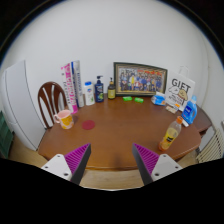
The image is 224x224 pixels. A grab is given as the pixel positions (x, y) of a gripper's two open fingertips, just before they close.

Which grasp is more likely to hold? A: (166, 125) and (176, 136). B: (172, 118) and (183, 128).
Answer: B

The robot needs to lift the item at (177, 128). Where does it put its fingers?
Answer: [[170, 121], [184, 125]]

